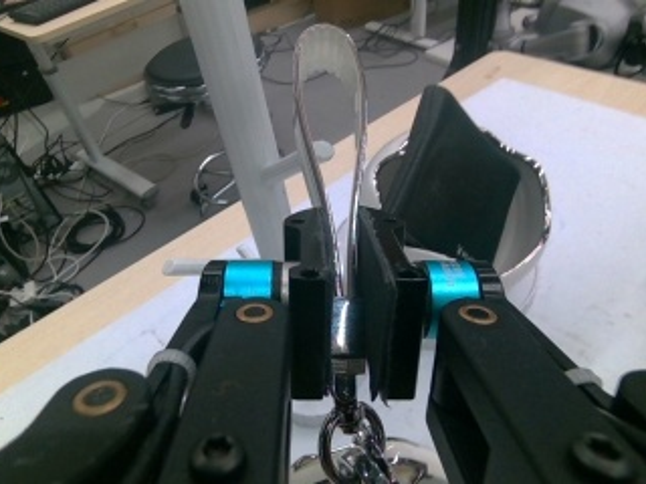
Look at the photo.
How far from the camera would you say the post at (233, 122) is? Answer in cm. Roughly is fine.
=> The depth is 16 cm.
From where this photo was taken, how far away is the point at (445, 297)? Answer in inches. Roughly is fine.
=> The depth is 3 in.
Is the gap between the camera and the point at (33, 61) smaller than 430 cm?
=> Yes
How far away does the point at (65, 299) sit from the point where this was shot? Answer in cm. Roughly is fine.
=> 125 cm.
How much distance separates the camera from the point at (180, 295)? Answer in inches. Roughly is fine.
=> About 15 in.
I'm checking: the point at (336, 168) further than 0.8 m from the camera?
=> No
